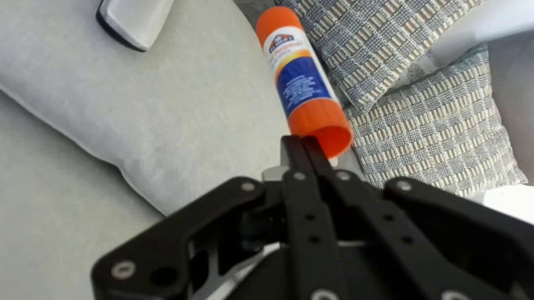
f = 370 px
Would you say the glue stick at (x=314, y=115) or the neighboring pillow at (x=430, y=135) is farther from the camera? the neighboring pillow
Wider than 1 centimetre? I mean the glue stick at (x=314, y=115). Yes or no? yes
